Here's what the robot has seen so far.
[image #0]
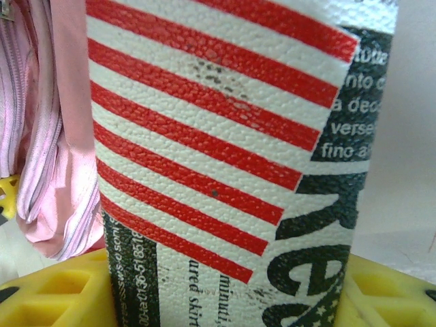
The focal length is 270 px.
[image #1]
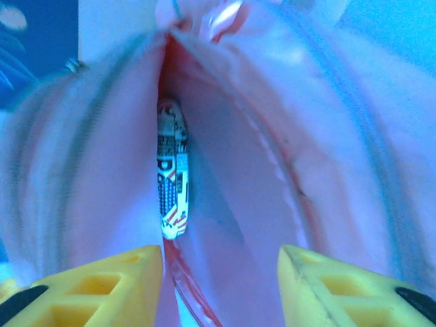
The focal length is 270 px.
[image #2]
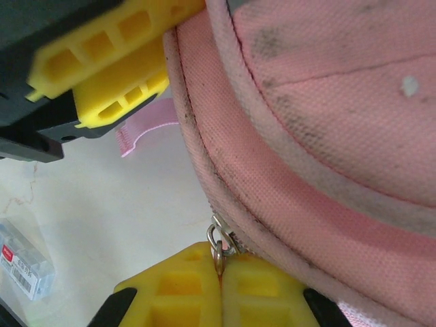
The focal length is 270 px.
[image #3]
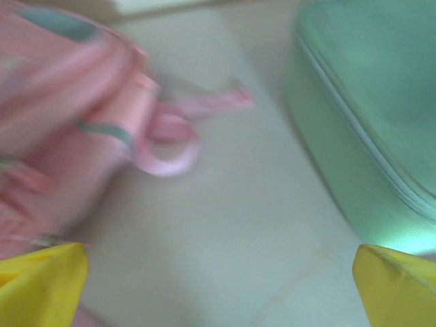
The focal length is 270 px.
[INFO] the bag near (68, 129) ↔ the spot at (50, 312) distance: 18.1 cm
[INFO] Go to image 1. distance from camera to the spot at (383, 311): 5.8 cm
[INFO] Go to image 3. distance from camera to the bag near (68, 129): 22.4 cm
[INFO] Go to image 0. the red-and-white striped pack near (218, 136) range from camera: 5.0 cm
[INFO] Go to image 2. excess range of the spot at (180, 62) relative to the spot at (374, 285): 2.1 cm
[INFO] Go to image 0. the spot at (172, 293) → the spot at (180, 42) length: 5.4 cm
